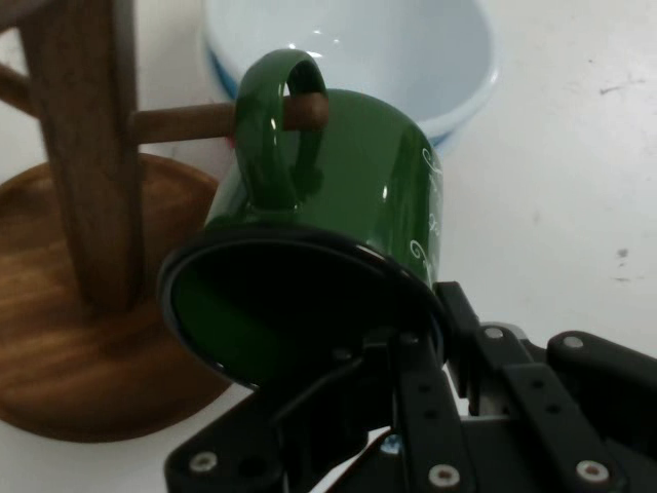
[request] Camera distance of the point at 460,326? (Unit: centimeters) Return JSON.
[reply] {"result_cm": 16.1}
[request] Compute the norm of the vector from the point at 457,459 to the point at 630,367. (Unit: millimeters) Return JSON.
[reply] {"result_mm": 60}
